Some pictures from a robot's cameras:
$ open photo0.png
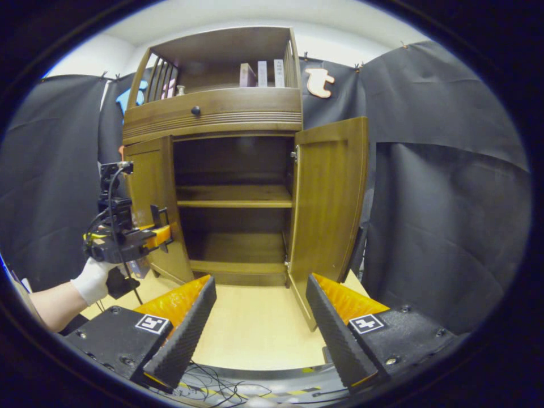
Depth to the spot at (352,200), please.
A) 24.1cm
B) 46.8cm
A)
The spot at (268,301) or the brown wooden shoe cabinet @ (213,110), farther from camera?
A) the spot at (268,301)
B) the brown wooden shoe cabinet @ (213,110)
A)
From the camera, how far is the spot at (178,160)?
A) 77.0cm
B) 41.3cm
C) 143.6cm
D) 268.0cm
A)
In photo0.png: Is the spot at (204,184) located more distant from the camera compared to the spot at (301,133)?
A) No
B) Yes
B)
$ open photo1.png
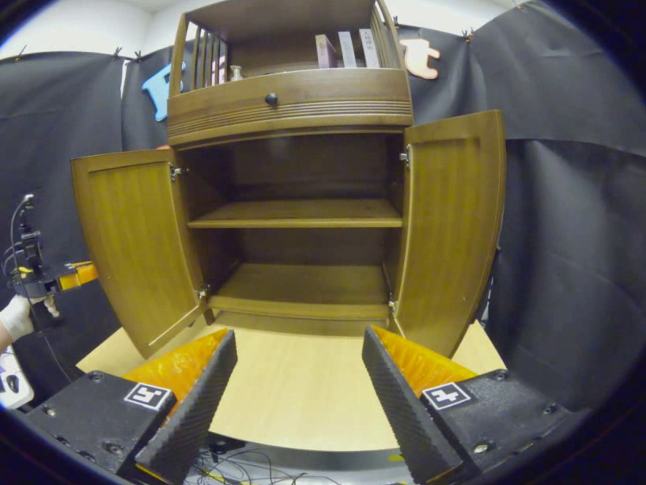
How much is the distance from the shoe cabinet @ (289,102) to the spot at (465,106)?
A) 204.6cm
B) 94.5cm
B)
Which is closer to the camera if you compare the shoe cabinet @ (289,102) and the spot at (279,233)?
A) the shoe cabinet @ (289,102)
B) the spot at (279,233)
A)
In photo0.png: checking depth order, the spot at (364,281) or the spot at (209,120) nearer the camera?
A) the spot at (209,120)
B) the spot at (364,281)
A)
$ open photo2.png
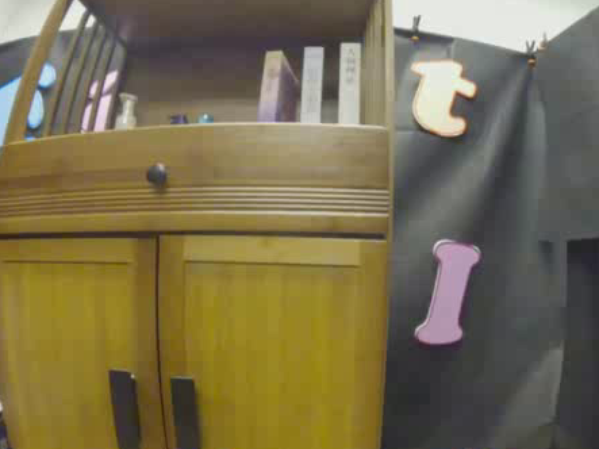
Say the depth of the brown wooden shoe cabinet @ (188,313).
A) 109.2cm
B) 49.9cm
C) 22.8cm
B)
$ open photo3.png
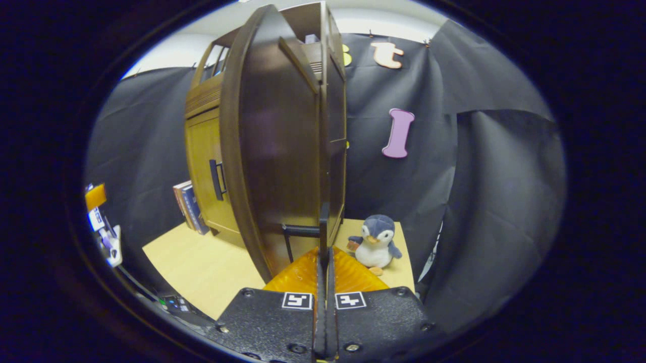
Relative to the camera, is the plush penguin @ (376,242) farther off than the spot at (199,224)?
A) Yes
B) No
B)
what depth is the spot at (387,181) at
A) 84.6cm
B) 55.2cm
A)
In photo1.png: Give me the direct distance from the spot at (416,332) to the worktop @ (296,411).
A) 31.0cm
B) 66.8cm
A)
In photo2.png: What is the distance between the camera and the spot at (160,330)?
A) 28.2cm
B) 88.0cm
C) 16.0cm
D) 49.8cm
D)
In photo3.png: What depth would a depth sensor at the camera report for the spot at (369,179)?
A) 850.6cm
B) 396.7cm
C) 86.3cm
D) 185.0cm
C)
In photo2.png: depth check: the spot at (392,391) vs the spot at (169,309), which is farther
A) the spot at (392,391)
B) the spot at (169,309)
A)
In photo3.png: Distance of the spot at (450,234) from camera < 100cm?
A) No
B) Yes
B)
